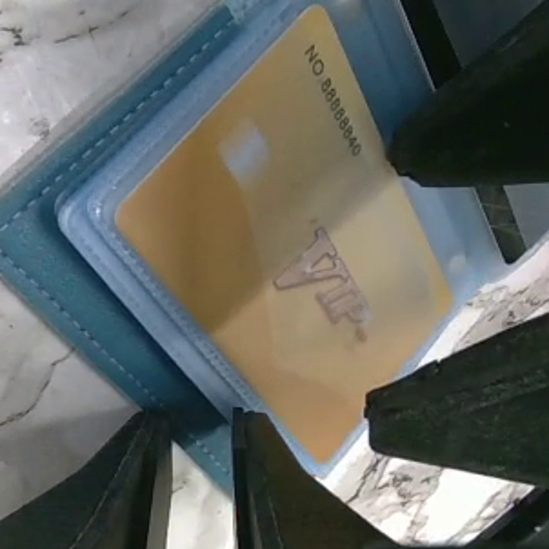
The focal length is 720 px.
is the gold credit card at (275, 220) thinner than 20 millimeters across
No
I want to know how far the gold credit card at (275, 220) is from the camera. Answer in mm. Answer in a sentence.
The range from the camera to the gold credit card at (275, 220) is 135 millimeters.
